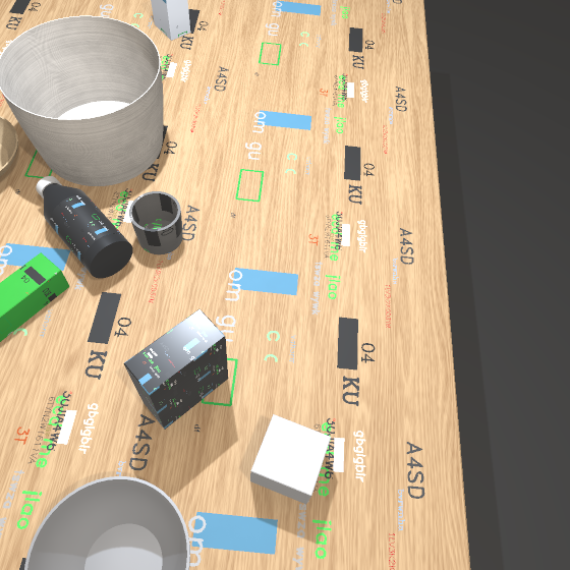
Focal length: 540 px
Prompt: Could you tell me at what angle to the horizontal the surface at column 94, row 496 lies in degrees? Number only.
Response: 73

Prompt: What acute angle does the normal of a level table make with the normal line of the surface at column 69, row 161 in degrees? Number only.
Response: 83

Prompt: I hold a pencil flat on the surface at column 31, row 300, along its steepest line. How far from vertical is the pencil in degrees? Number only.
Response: 1

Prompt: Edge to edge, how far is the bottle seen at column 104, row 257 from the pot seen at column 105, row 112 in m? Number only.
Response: 0.018

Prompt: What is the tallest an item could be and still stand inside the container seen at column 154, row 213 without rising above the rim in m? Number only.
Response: 0.053

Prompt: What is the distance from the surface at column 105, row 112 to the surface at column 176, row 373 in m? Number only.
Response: 0.506

